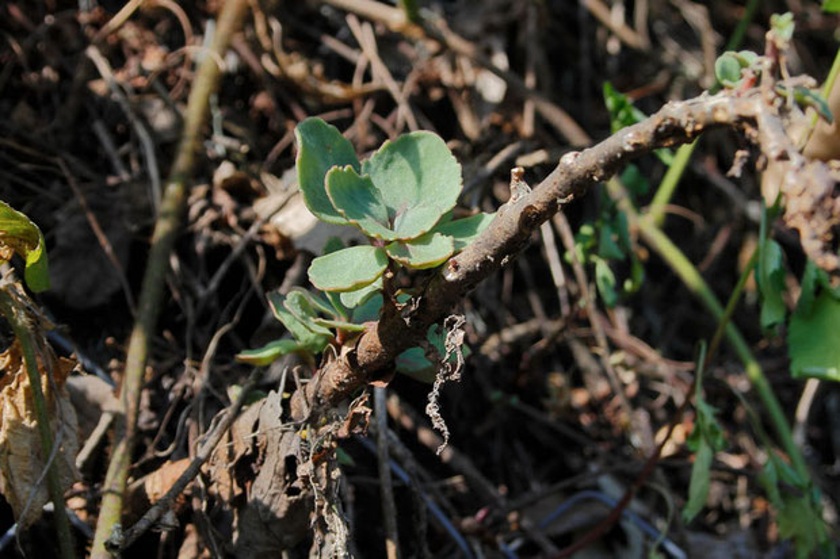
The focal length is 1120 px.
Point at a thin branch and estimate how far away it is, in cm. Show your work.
Pixel: (515, 237)
Opposite edges: (291, 408), (755, 91)
Apparent size = sqrt((755 - 291)^2 + (408 - 91)^2) = 562 px
Real size ≈ 12.6 cm
Depth = focal length * real size / apparent size = 1120 * 12.6 / 562 = 25.1 cm
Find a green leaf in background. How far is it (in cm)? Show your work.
Pixel: (703, 455)
Opposite edges: (690, 521), (699, 389)
Apparent size = sqrt((699 - 690)^2 + (521 - 389)^2) = 132 px
Real size ≈ 4.2 cm
Depth = focal length * real size / apparent size = 1120 * 4.2 / 132 = 35.6 cm
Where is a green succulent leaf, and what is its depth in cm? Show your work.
Pixel: (319, 163)
Opposite edges: (317, 118), (323, 219)
Apparent size = sqrt((323 - 317)^2 + (219 - 118)^2) = 101 px
Real size ≈ 2.5 cm
Depth = focal length * real size / apparent size = 1120 * 2.5 / 101 = 27.7 cm
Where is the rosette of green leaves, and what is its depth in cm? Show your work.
Pixel: (382, 203)
Opposite edges: (297, 169), (472, 238)
Apparent size = sqrt((472 - 297)^2 + (238 - 169)^2) = 188 px
Real size ≈ 4.6 cm
Depth = focal length * real size / apparent size = 1120 * 4.6 / 188 = 27.4 cm
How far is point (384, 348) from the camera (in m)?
0.28
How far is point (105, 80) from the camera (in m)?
0.45
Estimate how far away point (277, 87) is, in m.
0.47
